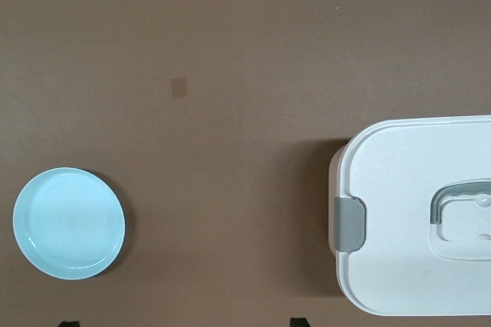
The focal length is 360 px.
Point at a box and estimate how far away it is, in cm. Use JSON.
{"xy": [425, 216], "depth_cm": 40.7}
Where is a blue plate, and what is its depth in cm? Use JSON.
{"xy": [68, 224], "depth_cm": 58.3}
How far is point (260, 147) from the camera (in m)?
0.556
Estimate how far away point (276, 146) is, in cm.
55.5
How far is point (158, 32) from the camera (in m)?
0.540
